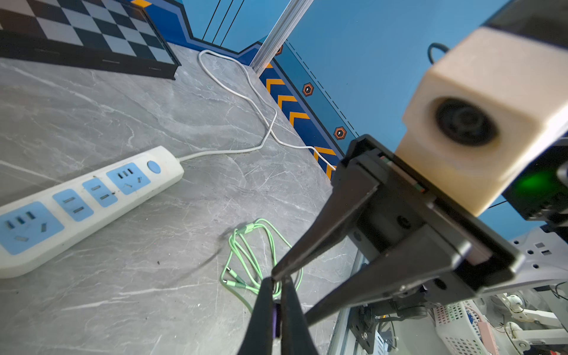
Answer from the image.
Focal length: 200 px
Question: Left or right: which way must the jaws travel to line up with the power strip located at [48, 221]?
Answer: Left.

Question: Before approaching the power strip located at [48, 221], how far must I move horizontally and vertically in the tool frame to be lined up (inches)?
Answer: Left: 8.2 inches and down: 1.1 inches.

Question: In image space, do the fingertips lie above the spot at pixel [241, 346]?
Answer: Yes.

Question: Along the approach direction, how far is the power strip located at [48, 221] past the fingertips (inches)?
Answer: 3.2 inches.

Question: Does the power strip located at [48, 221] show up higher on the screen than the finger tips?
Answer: Yes.

